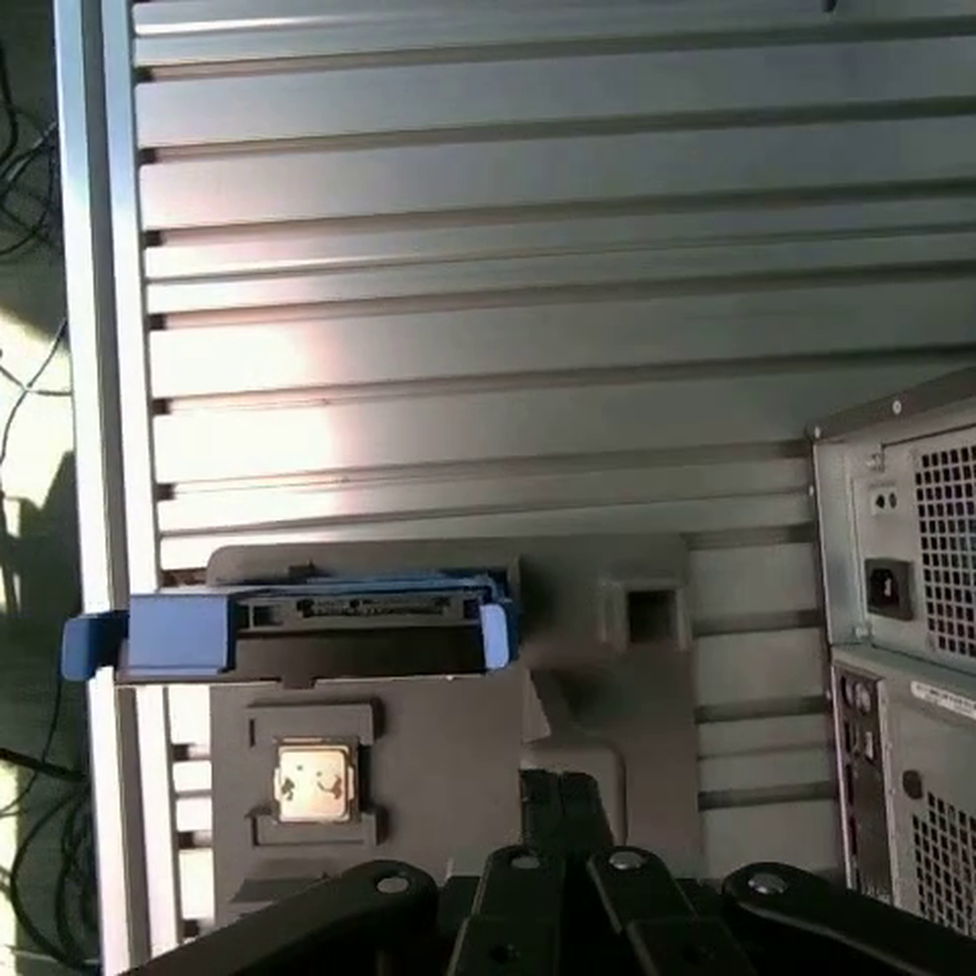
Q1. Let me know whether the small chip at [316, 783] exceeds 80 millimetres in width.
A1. no

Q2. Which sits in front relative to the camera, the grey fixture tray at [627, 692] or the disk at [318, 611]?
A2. the disk

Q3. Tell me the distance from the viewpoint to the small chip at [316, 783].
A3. 346 millimetres

